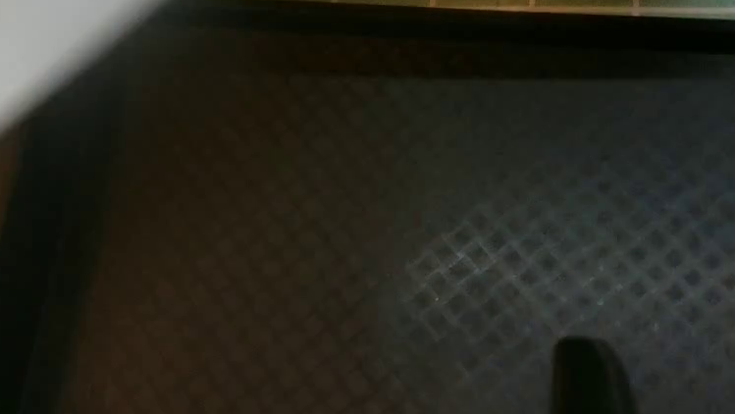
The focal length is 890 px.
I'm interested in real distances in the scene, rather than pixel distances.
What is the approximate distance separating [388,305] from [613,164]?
115mm

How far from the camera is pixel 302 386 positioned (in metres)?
0.373

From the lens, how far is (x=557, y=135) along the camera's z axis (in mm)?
388

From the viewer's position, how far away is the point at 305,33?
42.3cm

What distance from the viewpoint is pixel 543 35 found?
0.400 metres

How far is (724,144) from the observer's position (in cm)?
37.4

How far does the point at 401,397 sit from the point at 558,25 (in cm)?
17.9

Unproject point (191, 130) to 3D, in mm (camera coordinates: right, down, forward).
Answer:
(-81, -35, 418)

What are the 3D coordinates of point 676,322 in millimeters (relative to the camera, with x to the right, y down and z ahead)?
(125, 47, 354)

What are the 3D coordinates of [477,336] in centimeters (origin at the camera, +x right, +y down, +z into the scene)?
(4.5, 5.3, 36.7)

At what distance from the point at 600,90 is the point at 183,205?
0.637 feet

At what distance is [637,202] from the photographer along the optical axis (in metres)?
0.373

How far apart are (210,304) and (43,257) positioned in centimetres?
7.8

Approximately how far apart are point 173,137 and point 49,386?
0.389 feet

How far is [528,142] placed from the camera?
1.277ft

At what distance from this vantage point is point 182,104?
1.388 ft

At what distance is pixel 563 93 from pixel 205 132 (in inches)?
6.50

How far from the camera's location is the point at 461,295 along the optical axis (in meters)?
0.374
